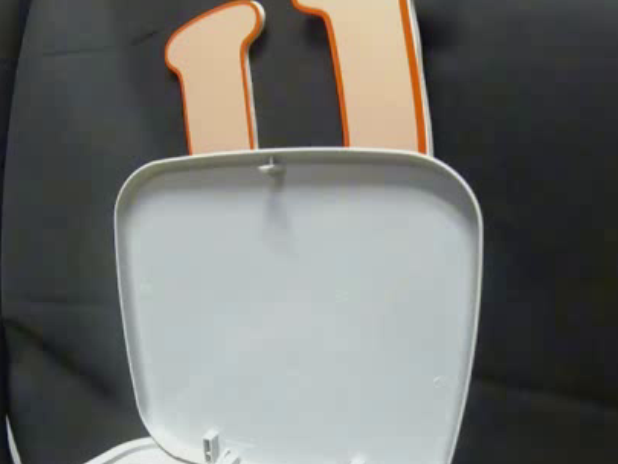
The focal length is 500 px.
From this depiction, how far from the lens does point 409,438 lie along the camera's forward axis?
0.274m

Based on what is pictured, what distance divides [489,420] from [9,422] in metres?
0.669

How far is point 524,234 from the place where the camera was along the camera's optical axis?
41.8 cm

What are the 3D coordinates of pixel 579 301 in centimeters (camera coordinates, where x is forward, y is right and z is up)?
(39.0, 24.4, -5.5)

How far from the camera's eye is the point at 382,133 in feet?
1.467

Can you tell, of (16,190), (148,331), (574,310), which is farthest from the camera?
(16,190)

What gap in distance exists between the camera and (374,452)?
0.927 feet

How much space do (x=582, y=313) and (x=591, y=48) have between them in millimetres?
284

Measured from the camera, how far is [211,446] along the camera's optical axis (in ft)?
1.041

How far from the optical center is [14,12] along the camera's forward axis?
58.3cm

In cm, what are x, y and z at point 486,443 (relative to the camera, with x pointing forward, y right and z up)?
(42.7, 18.6, -23.0)

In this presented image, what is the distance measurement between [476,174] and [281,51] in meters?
0.252

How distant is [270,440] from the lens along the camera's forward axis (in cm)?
30.9

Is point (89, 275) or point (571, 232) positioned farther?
point (89, 275)

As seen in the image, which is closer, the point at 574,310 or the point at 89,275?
the point at 574,310

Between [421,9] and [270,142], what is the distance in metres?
0.233

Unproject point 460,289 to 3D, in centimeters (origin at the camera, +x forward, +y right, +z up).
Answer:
(26.3, 8.5, -3.3)

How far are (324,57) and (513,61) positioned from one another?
0.186 meters

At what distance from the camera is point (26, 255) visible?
582 mm

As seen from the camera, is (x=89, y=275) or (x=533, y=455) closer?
(x=533, y=455)

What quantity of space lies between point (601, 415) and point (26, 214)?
2.380ft

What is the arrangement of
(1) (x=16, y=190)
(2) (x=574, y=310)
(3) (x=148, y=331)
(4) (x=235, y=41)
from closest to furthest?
1. (3) (x=148, y=331)
2. (2) (x=574, y=310)
3. (4) (x=235, y=41)
4. (1) (x=16, y=190)

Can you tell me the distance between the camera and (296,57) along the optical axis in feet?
1.635
